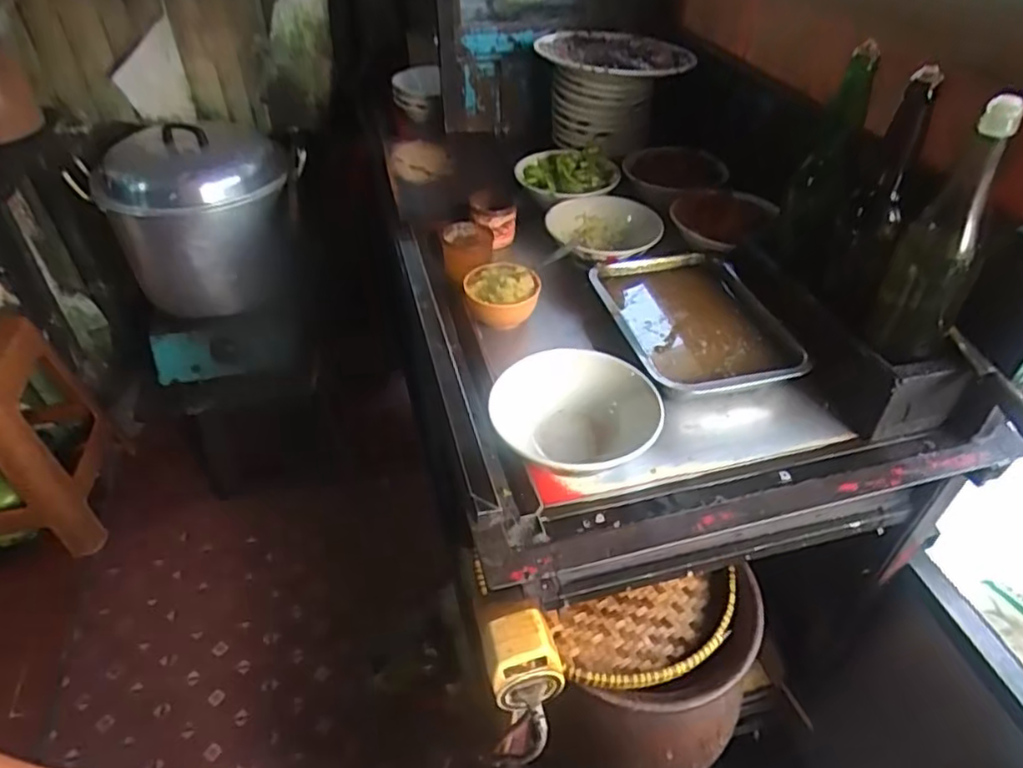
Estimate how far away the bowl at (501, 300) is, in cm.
77.6
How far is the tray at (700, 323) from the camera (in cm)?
75.7
